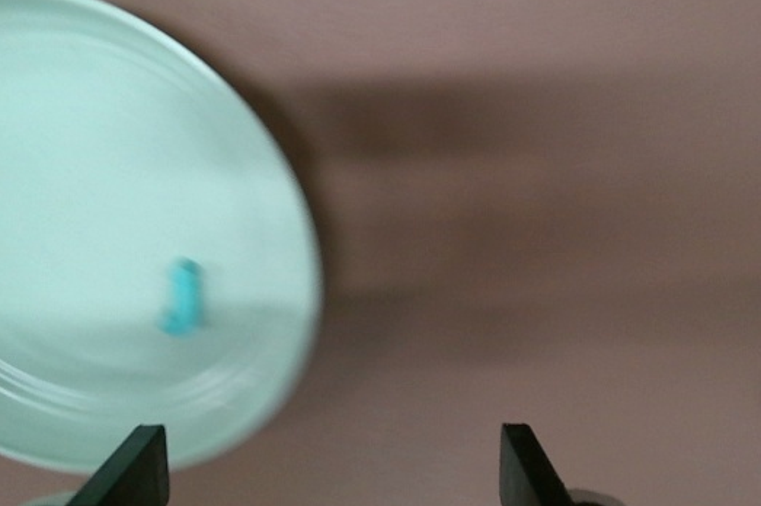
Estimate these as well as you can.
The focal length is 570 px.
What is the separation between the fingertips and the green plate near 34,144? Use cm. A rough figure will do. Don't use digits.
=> Sixteen centimetres.
